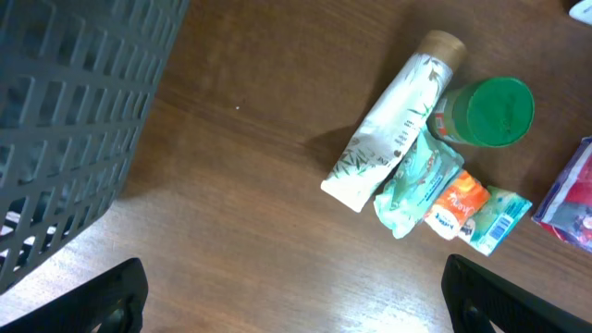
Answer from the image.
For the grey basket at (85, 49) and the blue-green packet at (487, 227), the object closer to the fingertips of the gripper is the grey basket.
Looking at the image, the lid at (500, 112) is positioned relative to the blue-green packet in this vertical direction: up.
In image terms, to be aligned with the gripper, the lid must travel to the left.
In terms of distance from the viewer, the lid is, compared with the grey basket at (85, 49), farther.
